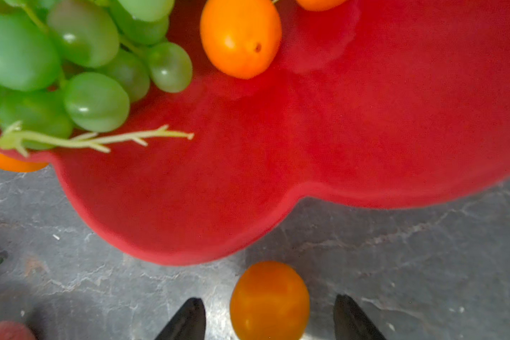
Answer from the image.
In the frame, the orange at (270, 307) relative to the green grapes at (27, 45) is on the right.
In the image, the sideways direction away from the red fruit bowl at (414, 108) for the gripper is left.
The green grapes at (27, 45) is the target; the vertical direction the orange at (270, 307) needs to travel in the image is up.
